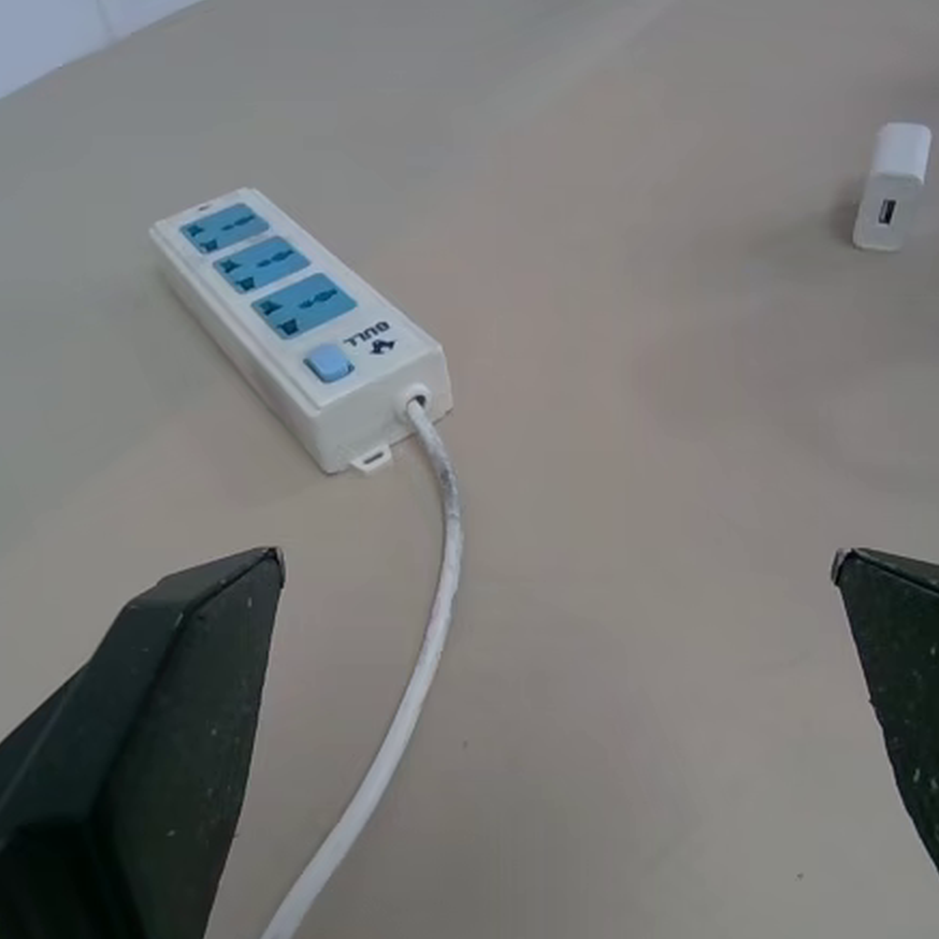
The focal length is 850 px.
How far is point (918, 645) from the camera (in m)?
0.085
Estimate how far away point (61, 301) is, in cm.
39.3
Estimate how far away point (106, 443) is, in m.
0.329
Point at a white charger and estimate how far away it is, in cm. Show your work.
Pixel: (897, 175)
Edge pixels: (877, 250), (911, 123)
Size in pixels = sqrt((911 - 877)^2 + (250 - 123)^2) = 131 px
Real size: about 5.8 cm
Depth = focal length * real size / size in pixels = 850 * 5.8 / 131 = 37.6 cm
